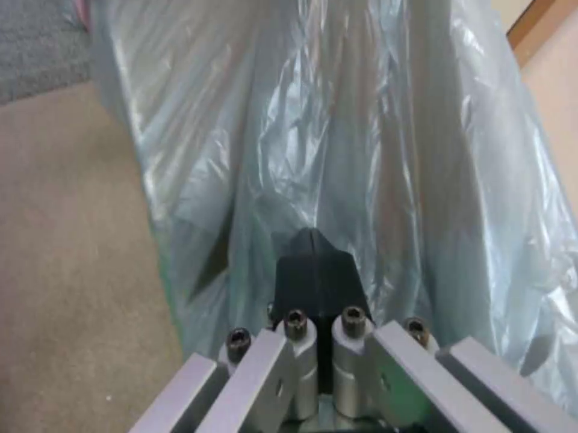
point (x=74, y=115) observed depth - 47 centimetres
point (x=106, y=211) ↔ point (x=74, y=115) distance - 14 centimetres
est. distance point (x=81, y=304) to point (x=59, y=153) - 19 centimetres
